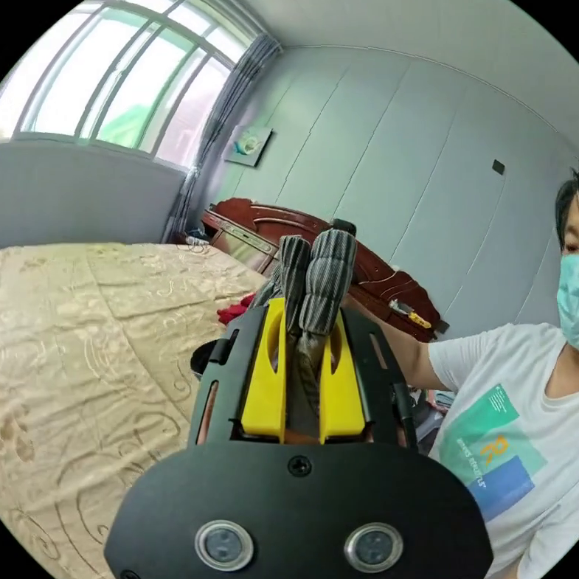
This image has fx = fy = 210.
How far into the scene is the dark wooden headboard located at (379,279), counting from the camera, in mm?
The depth of the dark wooden headboard located at (379,279) is 1478 mm.
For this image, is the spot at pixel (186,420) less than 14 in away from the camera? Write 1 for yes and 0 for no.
0
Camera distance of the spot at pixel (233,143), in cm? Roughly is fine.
The range from the camera to the spot at pixel (233,143) is 208 cm.
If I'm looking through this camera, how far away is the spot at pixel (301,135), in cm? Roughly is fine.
The distance from the camera to the spot at pixel (301,135) is 173 cm.
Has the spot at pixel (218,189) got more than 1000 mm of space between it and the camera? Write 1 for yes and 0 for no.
1
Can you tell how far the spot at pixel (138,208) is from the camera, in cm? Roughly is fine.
The spot at pixel (138,208) sits 175 cm from the camera.
